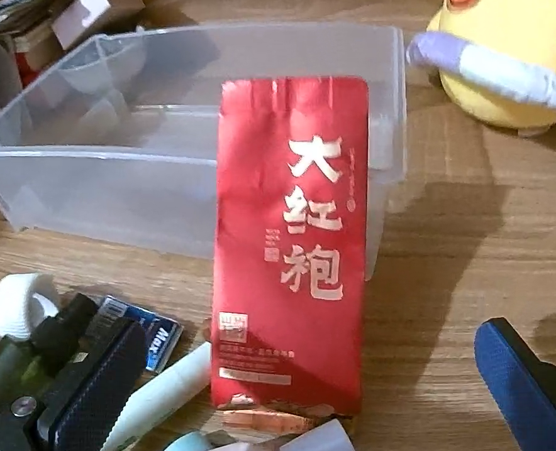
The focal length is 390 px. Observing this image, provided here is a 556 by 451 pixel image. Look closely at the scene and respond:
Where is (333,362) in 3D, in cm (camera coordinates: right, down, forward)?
(1.8, 4.5, 12.3)

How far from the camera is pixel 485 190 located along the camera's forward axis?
220mm

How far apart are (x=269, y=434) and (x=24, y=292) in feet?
0.430

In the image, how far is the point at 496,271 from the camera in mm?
180

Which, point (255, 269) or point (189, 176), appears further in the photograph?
point (189, 176)

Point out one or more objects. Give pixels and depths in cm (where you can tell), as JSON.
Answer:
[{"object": "dark green bottle", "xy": [8, 369], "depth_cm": 13.0}, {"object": "pale green pen-shaped tube", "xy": [160, 400], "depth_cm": 14.2}, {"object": "clear plastic bin", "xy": [78, 173]}]

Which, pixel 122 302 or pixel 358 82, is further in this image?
pixel 122 302

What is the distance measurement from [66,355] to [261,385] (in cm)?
9.4

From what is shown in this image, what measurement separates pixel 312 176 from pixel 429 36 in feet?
0.573

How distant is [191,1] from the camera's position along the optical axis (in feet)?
1.144

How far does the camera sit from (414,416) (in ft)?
0.456

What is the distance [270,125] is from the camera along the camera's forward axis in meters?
0.124

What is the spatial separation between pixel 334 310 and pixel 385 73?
7.86 inches

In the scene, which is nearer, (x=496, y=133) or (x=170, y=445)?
(x=170, y=445)

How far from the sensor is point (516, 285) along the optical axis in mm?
172

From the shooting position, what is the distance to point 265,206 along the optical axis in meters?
0.126

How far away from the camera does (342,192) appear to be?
0.120m

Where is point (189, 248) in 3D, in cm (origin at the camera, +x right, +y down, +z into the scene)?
(-4.7, 1.2, 20.3)
